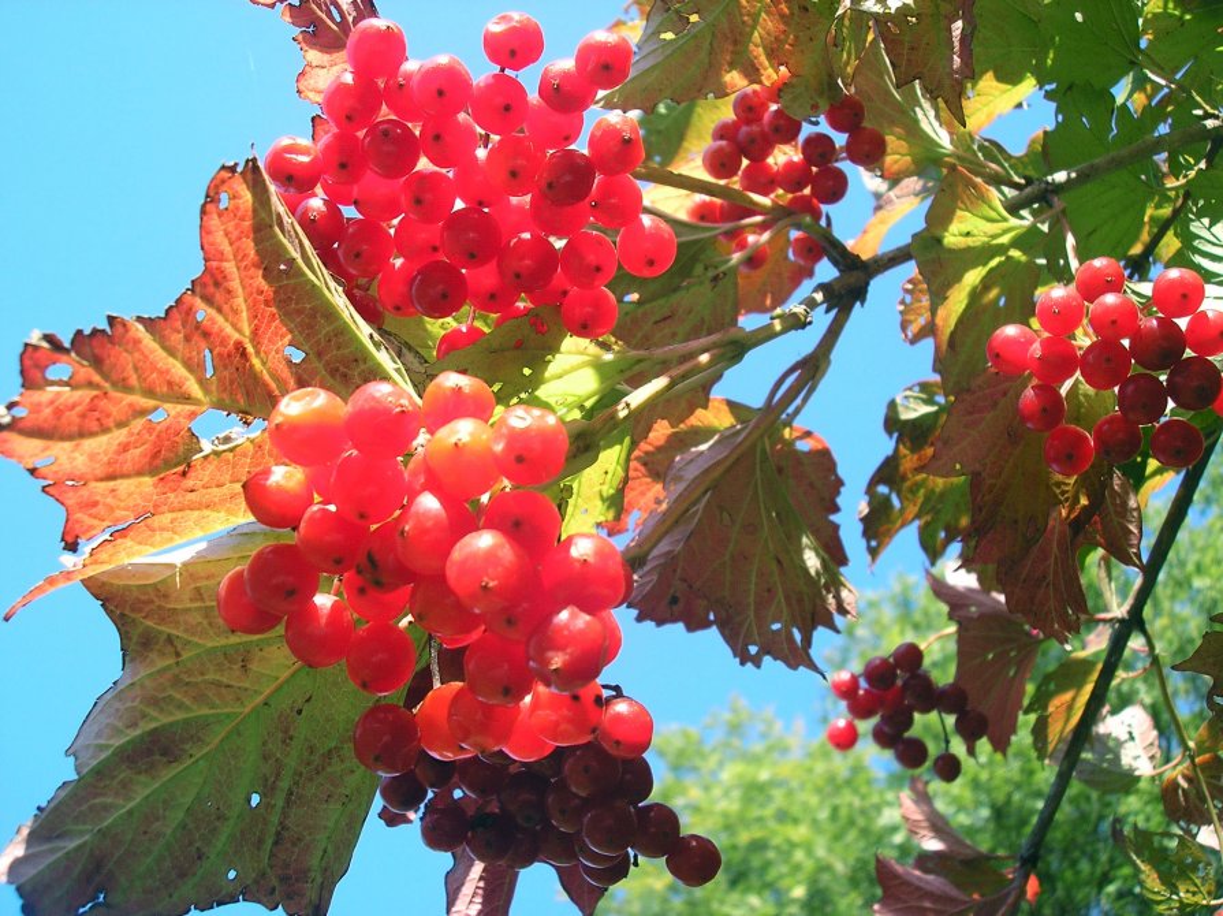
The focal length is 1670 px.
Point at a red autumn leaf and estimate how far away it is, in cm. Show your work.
Pixel: (1029, 501)
Opposite edges: (977, 378), (1078, 626)
Size in the image = √((1078 − 977)² + (626 − 378)²) = 268 px
Physical size ≈ 4.7 cm
Depth = focal length × physical size / size in the image = 1670 × 4.7 / 268 = 29.3 cm
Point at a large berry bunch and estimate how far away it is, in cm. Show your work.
Pixel: (468, 602)
Opposite edges: (308, 388), (623, 872)
Size in the image = √((623 − 308)² + (872 − 388)²) = 577 px
Physical size ≈ 7.8 cm
Depth = focal length × physical size / size in the image = 1670 × 7.8 / 577 = 22.6 cm
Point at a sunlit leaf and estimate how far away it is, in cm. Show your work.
Pixel: (973, 272)
Opposite edges: (959, 390), (979, 182)
Size in the image = √((979 − 959)² + (390 − 182)²) = 209 px
Physical size ≈ 3.8 cm
Depth = focal length × physical size / size in the image = 1670 × 3.8 / 209 = 30.4 cm
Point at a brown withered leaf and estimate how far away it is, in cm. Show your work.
Pixel: (741, 533)
Opposite edges: (692, 416), (795, 667)
Size in the image = √((795 − 692)² + (667 − 416)²) = 271 px
Physical size ≈ 5.3 cm
Depth = focal length × physical size / size in the image = 1670 × 5.3 / 271 = 32.7 cm
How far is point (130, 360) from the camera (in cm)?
23.8
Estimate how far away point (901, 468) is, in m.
0.374
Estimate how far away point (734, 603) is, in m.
0.327
